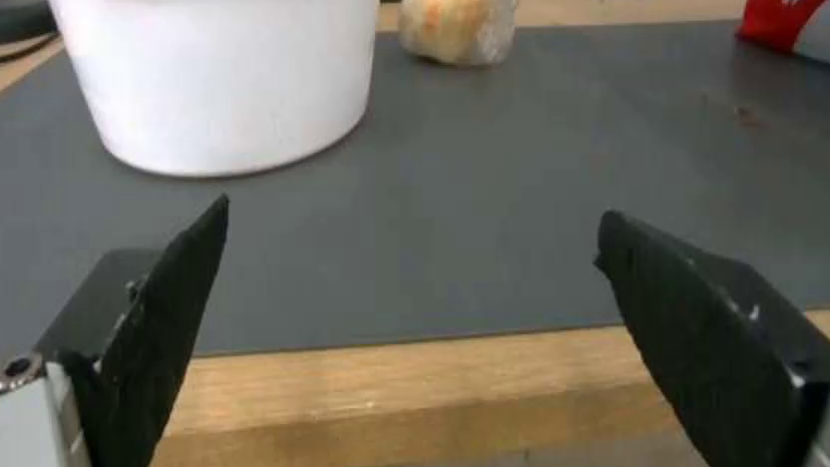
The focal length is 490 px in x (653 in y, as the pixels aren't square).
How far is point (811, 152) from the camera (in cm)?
30.3
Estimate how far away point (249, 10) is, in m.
0.246
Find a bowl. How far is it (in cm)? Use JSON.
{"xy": [215, 45], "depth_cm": 25.0}
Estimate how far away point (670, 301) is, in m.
0.102
